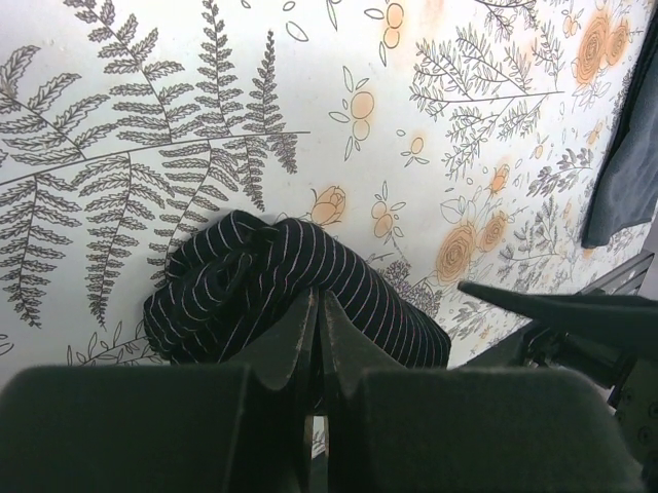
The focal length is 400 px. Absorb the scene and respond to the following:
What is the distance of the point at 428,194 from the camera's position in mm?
215

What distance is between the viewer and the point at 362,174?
0.589 ft

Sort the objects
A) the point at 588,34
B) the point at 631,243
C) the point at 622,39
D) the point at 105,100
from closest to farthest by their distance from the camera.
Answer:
the point at 105,100 < the point at 588,34 < the point at 622,39 < the point at 631,243

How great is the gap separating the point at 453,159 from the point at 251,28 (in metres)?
0.133

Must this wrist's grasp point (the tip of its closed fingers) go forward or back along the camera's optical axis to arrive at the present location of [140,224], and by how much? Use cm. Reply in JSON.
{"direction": "back", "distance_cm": 2.2}

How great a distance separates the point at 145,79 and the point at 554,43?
9.48 inches

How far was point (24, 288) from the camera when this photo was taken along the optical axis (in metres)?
0.113

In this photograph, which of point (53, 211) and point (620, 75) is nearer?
point (53, 211)

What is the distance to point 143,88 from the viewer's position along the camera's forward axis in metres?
0.114

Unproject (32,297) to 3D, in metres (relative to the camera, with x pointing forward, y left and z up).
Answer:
(0.115, 0.084, -0.014)

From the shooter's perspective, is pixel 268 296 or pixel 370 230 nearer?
pixel 268 296

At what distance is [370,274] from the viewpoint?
0.156m

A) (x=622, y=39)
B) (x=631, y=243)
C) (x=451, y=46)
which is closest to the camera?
(x=451, y=46)

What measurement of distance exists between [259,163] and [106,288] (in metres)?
0.066

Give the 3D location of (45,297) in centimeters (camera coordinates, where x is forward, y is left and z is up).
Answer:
(11.8, 8.1, -1.4)

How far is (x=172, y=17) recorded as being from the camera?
0.112m

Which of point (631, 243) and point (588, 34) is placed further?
point (631, 243)

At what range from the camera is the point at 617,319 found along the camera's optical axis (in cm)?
12.7

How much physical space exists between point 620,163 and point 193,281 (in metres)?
0.388

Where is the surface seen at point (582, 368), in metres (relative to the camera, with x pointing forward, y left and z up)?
(0.419, -0.275, -0.124)

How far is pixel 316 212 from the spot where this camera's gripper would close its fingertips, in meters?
0.040

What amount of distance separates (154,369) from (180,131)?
106mm

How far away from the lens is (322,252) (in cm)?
14.3

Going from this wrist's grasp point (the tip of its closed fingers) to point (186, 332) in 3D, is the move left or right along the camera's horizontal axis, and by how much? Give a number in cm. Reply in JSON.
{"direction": "left", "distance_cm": 4.2}

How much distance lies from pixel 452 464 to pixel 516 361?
0.430 meters

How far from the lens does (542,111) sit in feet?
0.848

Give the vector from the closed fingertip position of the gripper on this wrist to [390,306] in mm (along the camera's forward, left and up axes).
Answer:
(8, -28, -4)
